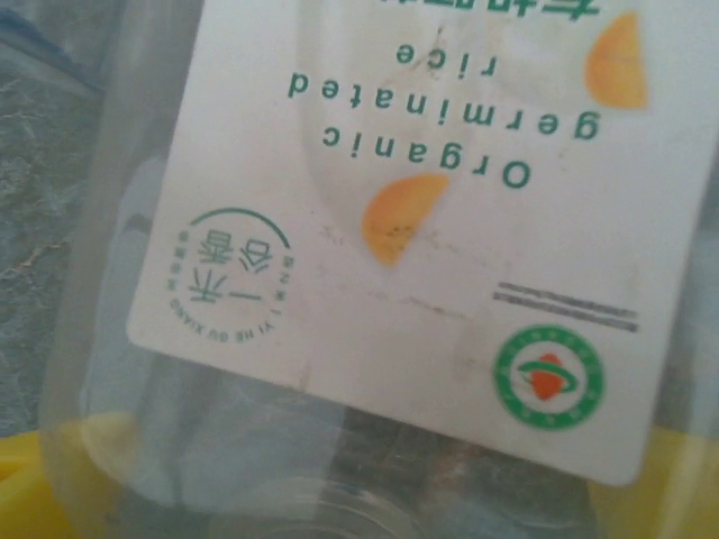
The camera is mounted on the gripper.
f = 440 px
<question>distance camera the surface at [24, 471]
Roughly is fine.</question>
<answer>7 cm</answer>
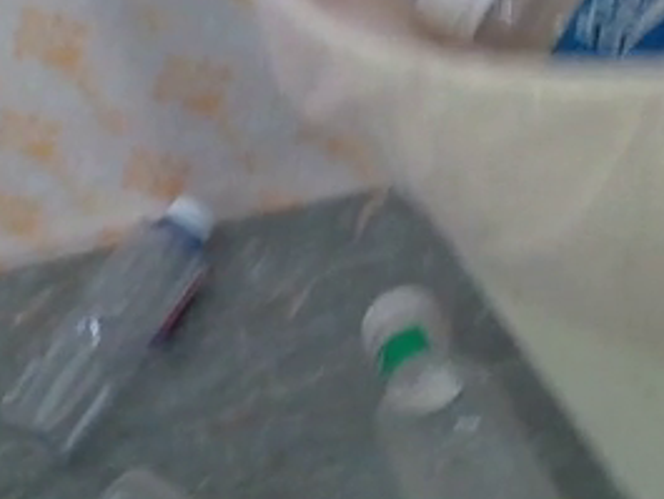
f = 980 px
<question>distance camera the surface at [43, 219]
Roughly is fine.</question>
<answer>74 cm</answer>
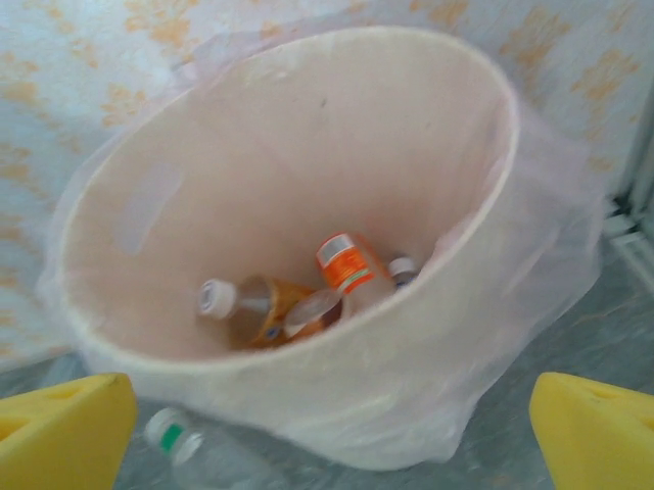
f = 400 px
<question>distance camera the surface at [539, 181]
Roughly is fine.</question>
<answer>16 cm</answer>
